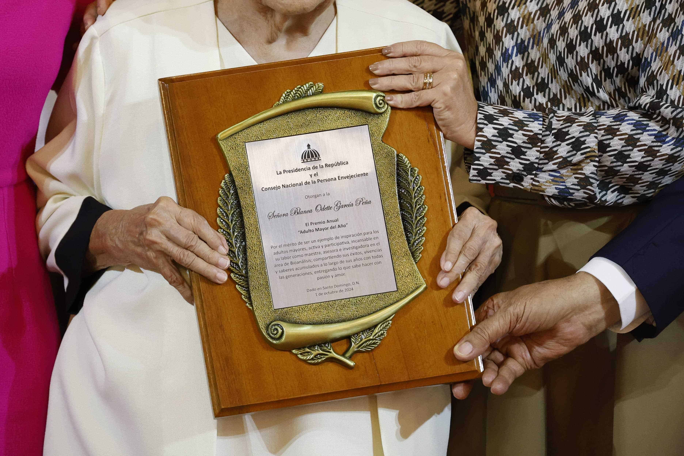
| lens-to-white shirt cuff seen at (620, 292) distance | 0.94 meters |
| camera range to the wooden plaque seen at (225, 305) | 0.88 meters |
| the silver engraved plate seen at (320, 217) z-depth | 0.88 meters |
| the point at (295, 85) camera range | 0.90 meters |
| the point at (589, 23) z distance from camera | 1.01 meters |
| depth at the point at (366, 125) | 0.90 meters |
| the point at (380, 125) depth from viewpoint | 0.90 meters |
